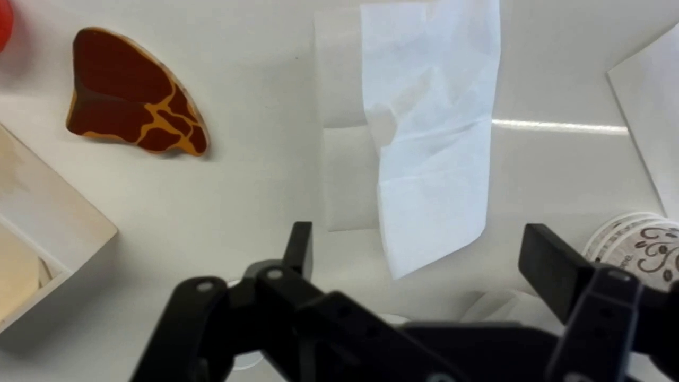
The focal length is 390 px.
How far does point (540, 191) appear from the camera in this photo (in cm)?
30.3

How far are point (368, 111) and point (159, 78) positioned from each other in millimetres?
132

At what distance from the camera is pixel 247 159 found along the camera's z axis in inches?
10.51

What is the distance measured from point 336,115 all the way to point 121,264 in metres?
0.19

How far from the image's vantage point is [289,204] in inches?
11.04

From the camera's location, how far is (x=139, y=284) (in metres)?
0.28

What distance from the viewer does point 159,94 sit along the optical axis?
23.7cm

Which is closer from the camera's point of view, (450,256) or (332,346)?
(332,346)

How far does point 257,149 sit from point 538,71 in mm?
203

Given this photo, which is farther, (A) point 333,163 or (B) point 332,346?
(A) point 333,163

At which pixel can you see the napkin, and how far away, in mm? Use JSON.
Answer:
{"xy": [432, 159], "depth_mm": 283}

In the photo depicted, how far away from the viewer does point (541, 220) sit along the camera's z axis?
31.2 centimetres

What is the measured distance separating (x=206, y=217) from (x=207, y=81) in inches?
3.65

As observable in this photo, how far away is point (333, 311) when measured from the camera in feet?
0.30

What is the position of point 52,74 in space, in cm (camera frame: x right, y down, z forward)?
(-17.4, -7.1, 23.5)

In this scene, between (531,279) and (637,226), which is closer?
(531,279)

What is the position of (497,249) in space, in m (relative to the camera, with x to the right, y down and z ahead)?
(0.126, 0.046, 0.315)

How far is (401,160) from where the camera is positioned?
0.28 m
